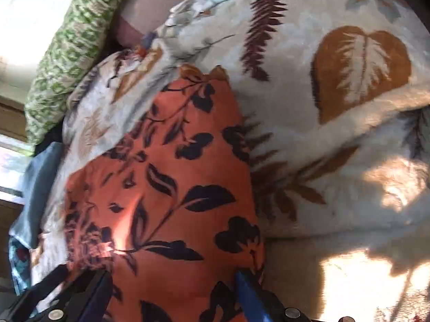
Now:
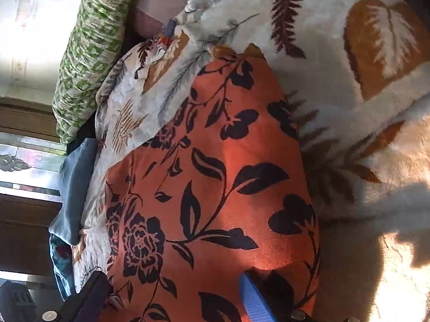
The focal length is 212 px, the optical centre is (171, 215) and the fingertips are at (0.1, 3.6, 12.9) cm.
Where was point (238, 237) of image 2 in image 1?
[180, 249]
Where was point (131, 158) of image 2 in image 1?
[91, 166]
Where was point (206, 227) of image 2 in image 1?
[150, 238]
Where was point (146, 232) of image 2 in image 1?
[100, 241]
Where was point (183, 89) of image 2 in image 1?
[148, 103]
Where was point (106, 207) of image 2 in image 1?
[65, 213]
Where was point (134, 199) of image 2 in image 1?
[90, 207]
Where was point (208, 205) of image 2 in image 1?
[156, 218]
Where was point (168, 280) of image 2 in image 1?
[116, 287]
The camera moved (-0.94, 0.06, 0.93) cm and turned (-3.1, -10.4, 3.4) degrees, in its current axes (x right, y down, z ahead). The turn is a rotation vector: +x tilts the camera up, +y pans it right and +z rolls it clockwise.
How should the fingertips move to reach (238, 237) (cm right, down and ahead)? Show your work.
Same point in image 1: (180, 249)
Lens distortion: too large to triangulate
Depth by eye ≈ 11.2 cm
Right of the camera ≈ 3.7 cm
Down from the camera ≈ 1.2 cm
From the fingertips = (right, down, depth) - fingertips = (3.7, 1.2, 11.2) - (0.1, 3.6, 12.9) = (3.6, -2.4, -1.7) cm
Would closing now pinch that exact spot? no
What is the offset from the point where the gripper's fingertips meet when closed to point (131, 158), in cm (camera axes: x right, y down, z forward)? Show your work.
Same point in image 1: (91, 166)
Lens distortion: small
With the camera's turn undone = (91, 166) rotated by (3.1, 10.4, -3.4) degrees = (129, 160)
Disparity in x = 129 - 131 = -2 px, too small to triangulate
Depth by eye ≈ 25.4 cm
Right of the camera ≈ -5.0 cm
Down from the camera ≈ -7.1 cm
From the fingertips = (right, down, depth) - fingertips = (-5.0, -7.1, 25.4) - (0.1, 3.6, 12.9) = (-5.1, -10.7, 12.5) cm
Would closing now pinch that exact spot? no
